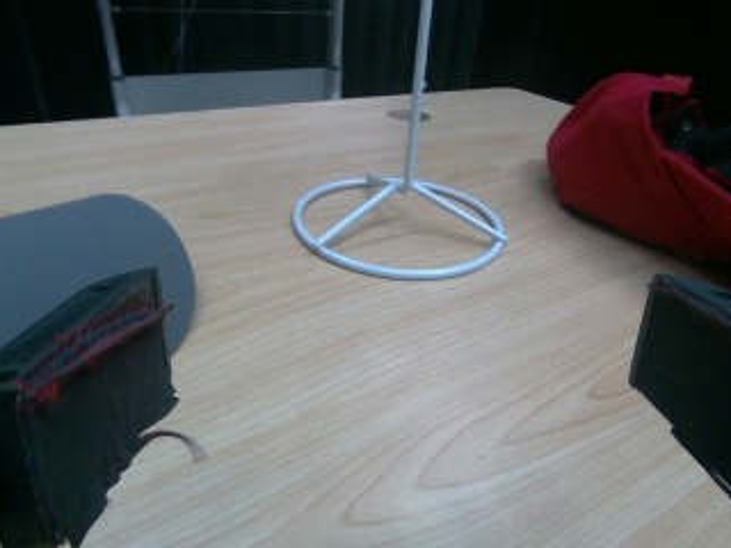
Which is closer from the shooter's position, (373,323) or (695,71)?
(373,323)

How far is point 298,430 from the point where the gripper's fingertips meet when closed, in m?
0.091

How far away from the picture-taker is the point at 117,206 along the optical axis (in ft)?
0.812

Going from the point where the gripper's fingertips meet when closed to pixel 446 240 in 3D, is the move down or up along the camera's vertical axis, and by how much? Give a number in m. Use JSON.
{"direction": "up", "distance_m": 0.029}

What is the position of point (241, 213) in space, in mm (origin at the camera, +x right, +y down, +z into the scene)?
(-83, -40, 329)

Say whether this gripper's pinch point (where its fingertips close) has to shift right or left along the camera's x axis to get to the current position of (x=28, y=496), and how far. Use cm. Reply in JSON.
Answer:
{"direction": "left", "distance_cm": 4.6}

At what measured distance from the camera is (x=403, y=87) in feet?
8.397

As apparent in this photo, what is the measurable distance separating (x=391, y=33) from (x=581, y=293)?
2.395m

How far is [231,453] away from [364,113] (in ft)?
1.521

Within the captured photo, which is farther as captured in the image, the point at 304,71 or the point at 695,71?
the point at 304,71

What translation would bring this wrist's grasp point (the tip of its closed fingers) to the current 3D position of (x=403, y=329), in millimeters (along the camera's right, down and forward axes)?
(11, 19, 124)

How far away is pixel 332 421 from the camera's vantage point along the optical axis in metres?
0.188

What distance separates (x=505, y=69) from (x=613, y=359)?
1.515 metres

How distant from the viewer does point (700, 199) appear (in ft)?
0.884

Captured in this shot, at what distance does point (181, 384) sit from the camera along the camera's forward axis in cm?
19.7

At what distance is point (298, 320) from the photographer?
23.7cm

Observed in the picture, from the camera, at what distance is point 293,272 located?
273 millimetres

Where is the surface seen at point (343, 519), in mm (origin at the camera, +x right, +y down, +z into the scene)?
(-7, 77, 155)

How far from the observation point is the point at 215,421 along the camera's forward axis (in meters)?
0.183

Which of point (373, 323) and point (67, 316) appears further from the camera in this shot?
point (373, 323)

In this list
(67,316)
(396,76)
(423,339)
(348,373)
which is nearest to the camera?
(67,316)

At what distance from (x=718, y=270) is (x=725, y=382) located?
0.287 metres

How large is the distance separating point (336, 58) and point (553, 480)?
1846 mm

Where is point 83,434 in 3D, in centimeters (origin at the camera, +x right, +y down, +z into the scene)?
(-3.8, 2.1, 6.5)

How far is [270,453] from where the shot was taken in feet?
0.570

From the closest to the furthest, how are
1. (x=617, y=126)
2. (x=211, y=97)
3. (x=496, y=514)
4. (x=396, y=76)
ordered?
1. (x=496, y=514)
2. (x=617, y=126)
3. (x=211, y=97)
4. (x=396, y=76)

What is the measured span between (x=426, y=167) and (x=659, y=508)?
312 mm
